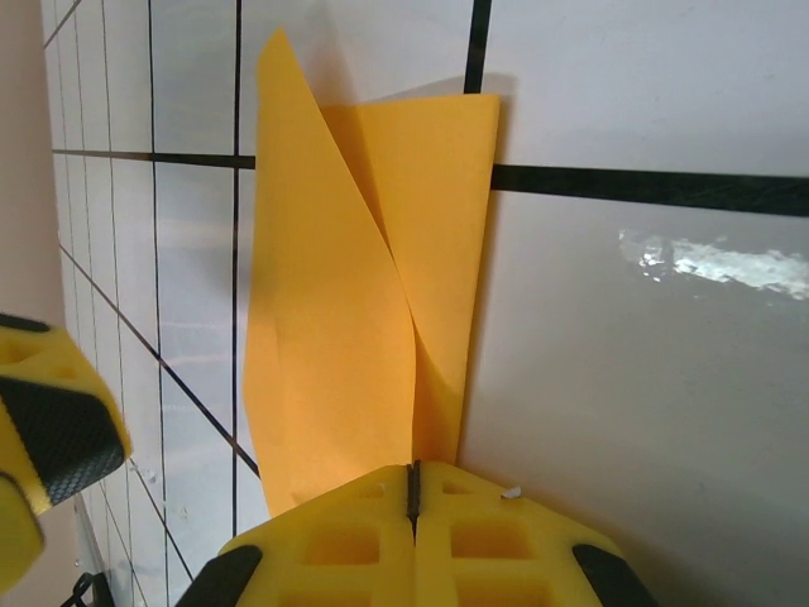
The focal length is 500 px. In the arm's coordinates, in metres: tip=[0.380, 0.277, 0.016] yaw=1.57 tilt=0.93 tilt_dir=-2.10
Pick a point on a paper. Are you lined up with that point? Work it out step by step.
Paper: at (341, 329)
Spot straight below the gripper: (439, 484)
Gap right in the image: about -0.023 m
Gap up in the image: about 0.029 m
Image right, in the arm's axes = (cos(yaw), sin(yaw)) = (cos(1.57), sin(1.57)) = (0.001, 1.000)
Image up, in the arm's axes = (-sin(yaw), cos(yaw)) = (-1.000, 0.001)
Move = gap right * image right + gap up * image up = -0.023 * (0.001, 1.000) + 0.029 * (-1.000, 0.001) = (-0.029, -0.023) m
Goal = tip + move = (0.380, 0.277) + (-0.029, -0.023) = (0.351, 0.254) m
Length of the move = sqrt((-0.029)^2 + (-0.023)^2) = 0.037 m
Lined up (within 0.02 m)? 0.037 >= 0.02, so no
